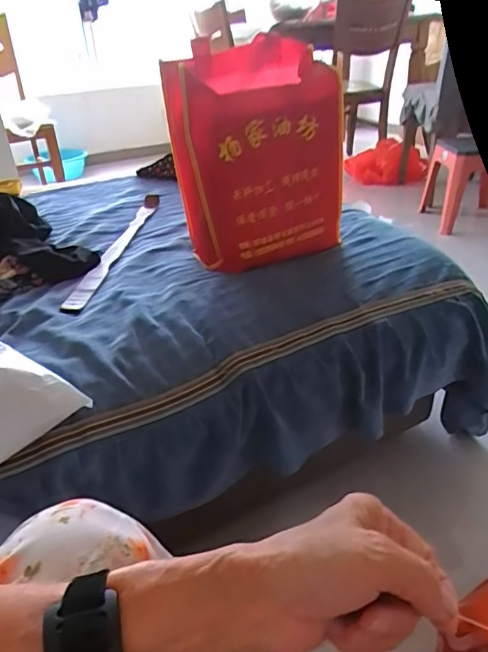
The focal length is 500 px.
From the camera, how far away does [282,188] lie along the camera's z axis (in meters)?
0.81

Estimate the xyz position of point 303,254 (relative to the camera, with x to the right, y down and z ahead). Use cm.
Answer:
(10.3, -12.5, 86.9)

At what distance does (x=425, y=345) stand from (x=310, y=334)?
19.4cm

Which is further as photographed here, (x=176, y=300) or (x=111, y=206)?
(x=111, y=206)

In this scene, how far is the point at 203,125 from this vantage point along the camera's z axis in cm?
72.0

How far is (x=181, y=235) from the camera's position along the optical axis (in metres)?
0.98

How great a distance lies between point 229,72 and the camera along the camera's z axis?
0.79 m

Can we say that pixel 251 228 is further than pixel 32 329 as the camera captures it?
Yes

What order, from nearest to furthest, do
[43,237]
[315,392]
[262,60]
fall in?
[315,392], [262,60], [43,237]

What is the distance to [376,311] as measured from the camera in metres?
0.73

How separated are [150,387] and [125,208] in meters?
0.64

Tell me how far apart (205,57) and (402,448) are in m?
0.81

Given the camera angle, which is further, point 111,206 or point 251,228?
point 111,206

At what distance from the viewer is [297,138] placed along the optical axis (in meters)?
0.79

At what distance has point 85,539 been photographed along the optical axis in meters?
0.32

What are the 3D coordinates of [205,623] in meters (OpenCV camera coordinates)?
(-0.019, 0.145, 0.243)

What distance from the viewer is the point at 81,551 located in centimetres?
31.7

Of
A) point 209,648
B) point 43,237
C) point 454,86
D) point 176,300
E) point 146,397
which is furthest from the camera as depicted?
point 454,86

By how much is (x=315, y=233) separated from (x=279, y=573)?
2.255 feet

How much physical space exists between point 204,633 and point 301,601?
50mm

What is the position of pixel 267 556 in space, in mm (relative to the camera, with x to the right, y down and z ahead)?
(12, 116, 251)

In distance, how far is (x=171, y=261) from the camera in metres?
0.88

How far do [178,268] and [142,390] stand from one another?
0.30 meters
